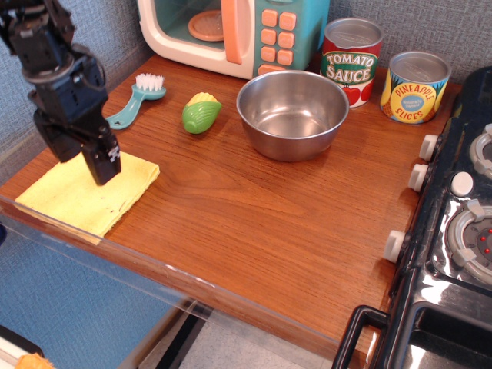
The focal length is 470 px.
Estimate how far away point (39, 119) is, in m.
0.418
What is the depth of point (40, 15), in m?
0.350
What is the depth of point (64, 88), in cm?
37.2
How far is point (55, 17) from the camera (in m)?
0.337
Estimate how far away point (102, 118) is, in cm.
38.7
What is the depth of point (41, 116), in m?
0.420
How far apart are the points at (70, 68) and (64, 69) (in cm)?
0.6
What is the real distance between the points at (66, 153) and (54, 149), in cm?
1.4
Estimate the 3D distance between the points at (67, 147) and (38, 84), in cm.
8.7
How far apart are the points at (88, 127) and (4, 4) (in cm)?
10.6
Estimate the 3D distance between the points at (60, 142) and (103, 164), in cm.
5.9
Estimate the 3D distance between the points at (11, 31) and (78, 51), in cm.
5.5
